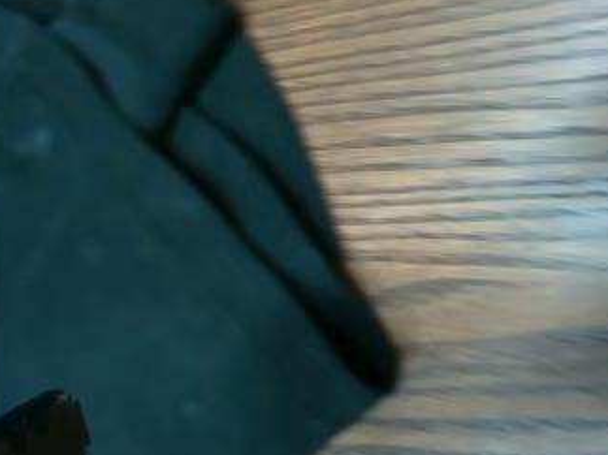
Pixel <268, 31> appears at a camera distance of 154 mm.
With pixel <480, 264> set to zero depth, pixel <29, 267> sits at 57 mm.
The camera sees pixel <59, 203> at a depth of 178 mm.
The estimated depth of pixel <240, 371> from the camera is 156 mm.
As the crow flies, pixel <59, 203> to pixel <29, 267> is 23 mm.
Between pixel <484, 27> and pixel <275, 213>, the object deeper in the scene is pixel <275, 213>.
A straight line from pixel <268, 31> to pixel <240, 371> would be 86 mm long.
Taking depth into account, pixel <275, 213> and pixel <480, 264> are 50 mm apart.
